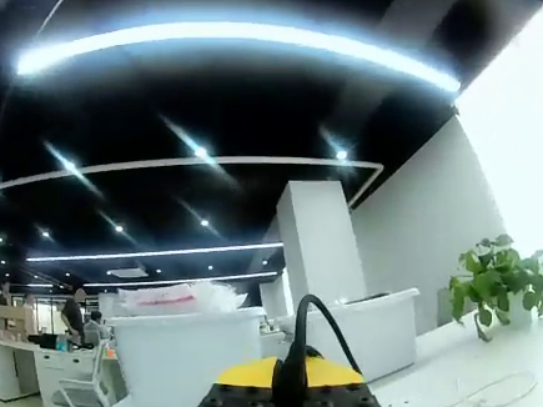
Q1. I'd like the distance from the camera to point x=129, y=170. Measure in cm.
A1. 306.3

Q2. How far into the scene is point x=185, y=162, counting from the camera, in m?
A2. 2.836

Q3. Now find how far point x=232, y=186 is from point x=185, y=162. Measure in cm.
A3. 100.8

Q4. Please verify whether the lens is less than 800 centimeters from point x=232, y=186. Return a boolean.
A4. true

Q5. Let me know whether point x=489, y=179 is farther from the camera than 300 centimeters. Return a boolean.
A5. false

